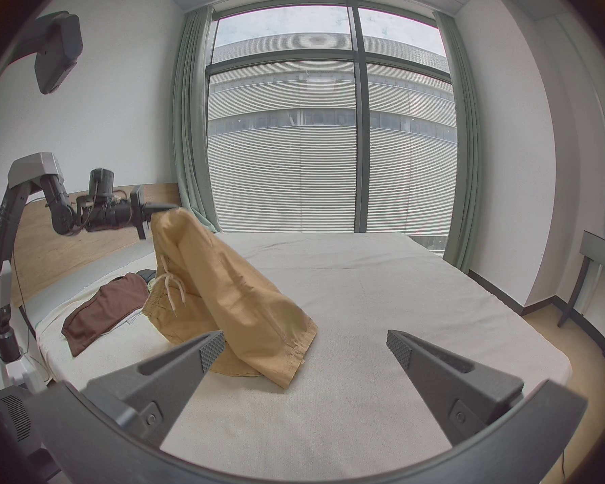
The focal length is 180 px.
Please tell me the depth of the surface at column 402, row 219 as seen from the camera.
1.434 m
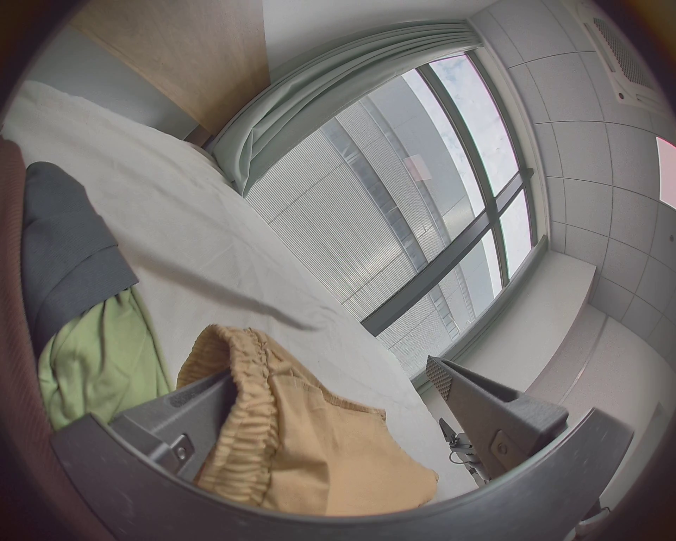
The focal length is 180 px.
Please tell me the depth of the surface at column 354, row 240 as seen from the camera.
1.172 m
